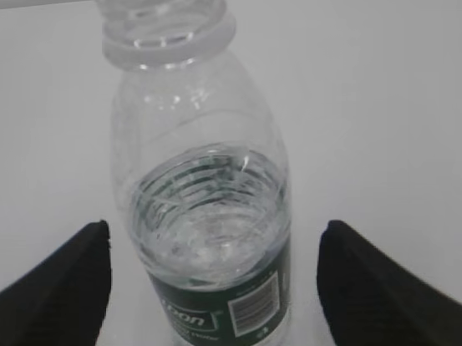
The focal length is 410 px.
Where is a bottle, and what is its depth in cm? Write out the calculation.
Position in the image: (204, 131)
Opposite edges: (112, 170), (285, 153)
Size in the image = √((285 - 112)² + (170 - 153)²) = 174 px
Real size ≈ 12.6 cm
Distance = focal length · real size / size in the image = 410 · 12.6 / 174 = 29.7 cm
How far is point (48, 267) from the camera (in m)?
0.091
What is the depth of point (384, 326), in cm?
7.9
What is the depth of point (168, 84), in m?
0.368
